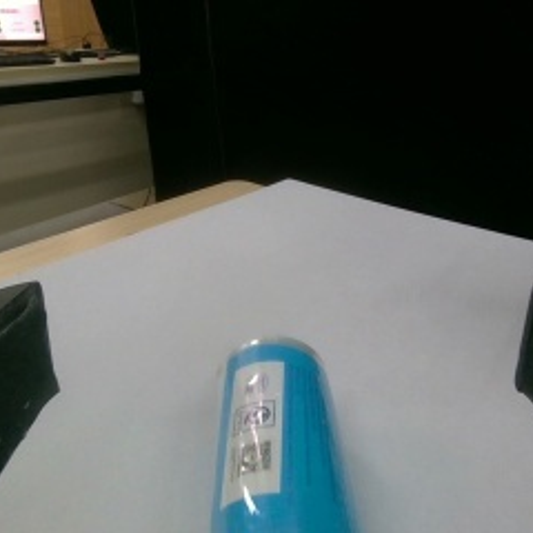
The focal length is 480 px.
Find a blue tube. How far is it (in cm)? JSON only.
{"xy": [283, 494], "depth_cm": 17.1}
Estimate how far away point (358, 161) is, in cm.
90.9
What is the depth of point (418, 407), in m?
0.290
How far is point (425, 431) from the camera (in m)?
0.272
